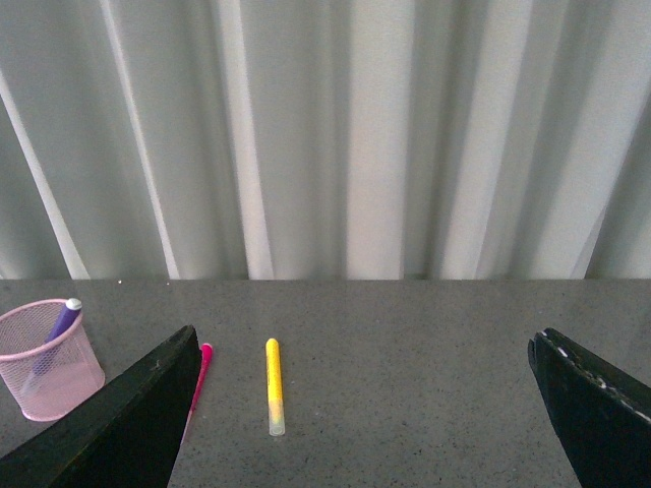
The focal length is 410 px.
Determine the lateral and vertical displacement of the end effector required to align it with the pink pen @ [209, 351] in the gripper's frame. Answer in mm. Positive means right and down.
-154, 291
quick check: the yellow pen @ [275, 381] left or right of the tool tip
left
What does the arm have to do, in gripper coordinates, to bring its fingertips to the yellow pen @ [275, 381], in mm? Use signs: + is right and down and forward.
-66, 286, 241
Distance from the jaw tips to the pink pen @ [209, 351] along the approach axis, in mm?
294
